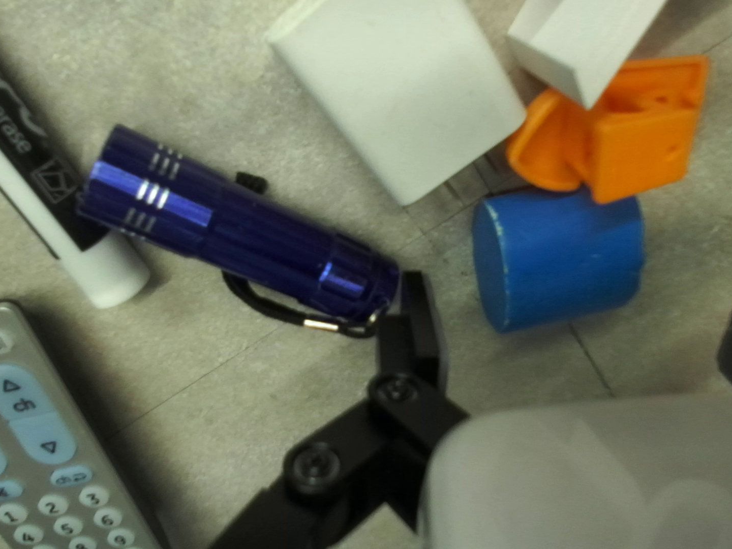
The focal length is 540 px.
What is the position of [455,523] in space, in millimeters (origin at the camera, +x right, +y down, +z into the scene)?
(11, 31, 68)

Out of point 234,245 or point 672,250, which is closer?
point 234,245

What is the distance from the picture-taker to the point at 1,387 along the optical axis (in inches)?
6.29

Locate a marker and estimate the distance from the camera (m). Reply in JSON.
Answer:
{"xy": [8, 152], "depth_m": 0.126}

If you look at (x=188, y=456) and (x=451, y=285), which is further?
(x=188, y=456)

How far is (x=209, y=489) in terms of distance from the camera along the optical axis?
0.232m

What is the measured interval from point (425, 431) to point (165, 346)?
0.121 meters

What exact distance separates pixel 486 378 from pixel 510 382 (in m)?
0.010

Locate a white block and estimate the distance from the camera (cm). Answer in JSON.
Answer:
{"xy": [400, 92], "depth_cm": 12.4}

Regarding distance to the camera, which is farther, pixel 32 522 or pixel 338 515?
pixel 32 522

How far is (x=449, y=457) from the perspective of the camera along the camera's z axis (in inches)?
3.00

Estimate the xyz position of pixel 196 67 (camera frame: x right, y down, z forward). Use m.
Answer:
(-0.043, -0.053, 0.138)

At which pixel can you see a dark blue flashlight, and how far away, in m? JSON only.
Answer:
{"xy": [242, 229], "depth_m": 0.140}

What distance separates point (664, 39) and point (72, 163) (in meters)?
0.166

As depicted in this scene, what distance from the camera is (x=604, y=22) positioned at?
0.109m

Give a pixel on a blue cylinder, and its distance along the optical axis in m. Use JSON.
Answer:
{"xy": [557, 260], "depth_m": 0.151}

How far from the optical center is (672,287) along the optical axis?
20.4 cm

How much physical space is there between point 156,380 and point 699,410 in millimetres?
170

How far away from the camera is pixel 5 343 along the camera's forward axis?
6.01 inches

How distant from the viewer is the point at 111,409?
7.82 inches

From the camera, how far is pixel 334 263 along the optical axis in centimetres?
15.1
